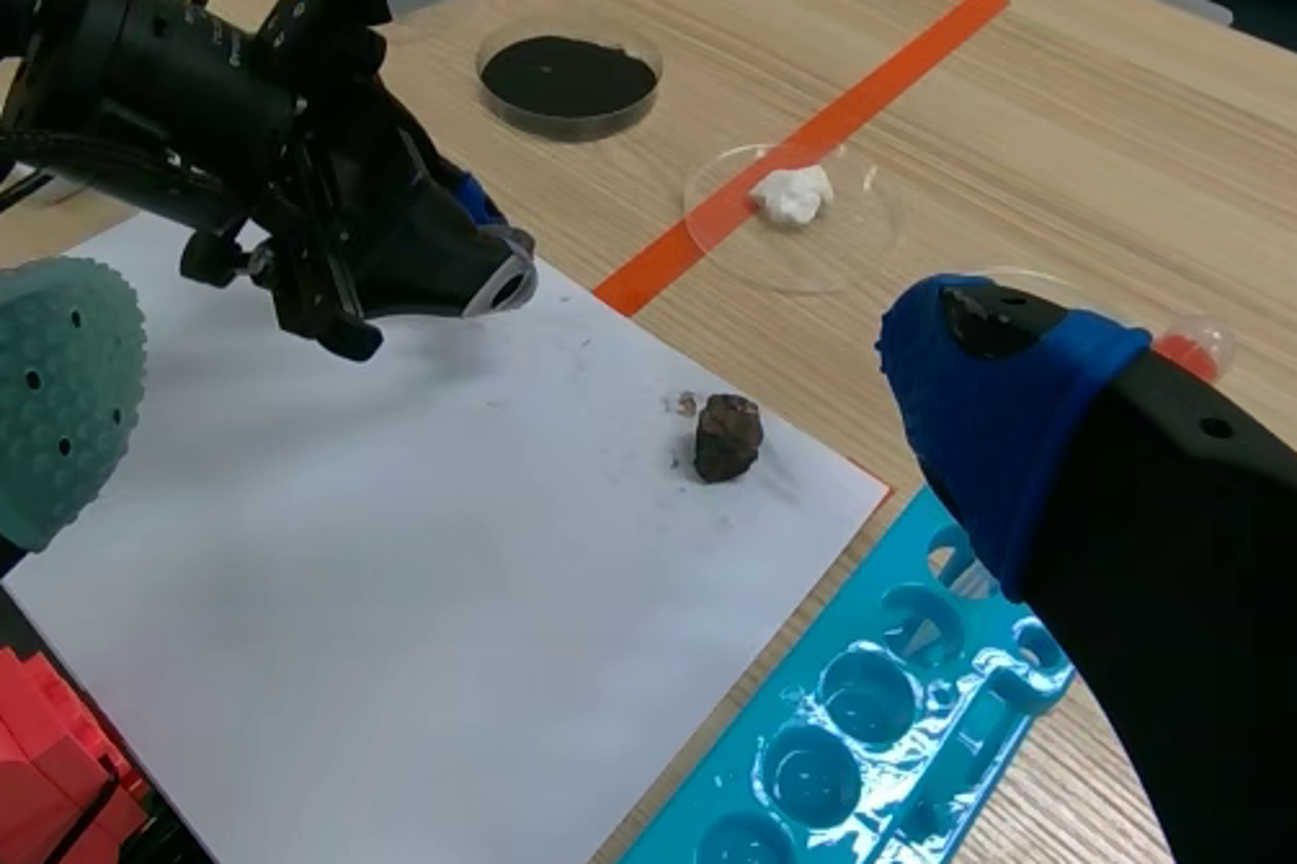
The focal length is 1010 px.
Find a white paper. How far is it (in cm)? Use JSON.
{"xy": [406, 609], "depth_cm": 30.4}
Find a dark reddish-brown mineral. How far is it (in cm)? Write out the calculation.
Location: (728, 424)
Endpoints: (728, 395), (728, 478)
Size in pixels = 478 - 395 = 83 px
Real size ≈ 2.7 cm
Distance = focal length · real size / size in pixels = 1010 · 2.7 / 83 = 32.9 cm
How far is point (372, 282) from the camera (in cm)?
29.2
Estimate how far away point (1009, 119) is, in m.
0.485
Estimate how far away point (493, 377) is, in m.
0.365
